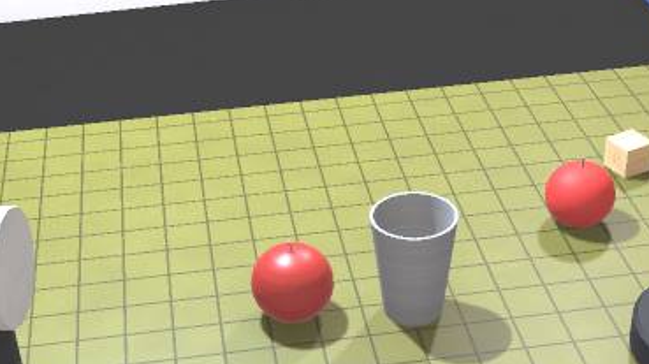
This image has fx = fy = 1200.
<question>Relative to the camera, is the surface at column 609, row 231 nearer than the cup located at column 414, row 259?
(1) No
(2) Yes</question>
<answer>(1) No</answer>
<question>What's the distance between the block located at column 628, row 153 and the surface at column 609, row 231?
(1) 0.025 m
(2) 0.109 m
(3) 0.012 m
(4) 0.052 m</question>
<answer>(2) 0.109 m</answer>
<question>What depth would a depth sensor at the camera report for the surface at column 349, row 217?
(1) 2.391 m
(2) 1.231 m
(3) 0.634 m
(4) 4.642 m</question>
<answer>(2) 1.231 m</answer>
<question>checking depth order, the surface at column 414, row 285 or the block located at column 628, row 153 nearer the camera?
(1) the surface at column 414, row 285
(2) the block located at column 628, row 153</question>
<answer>(1) the surface at column 414, row 285</answer>
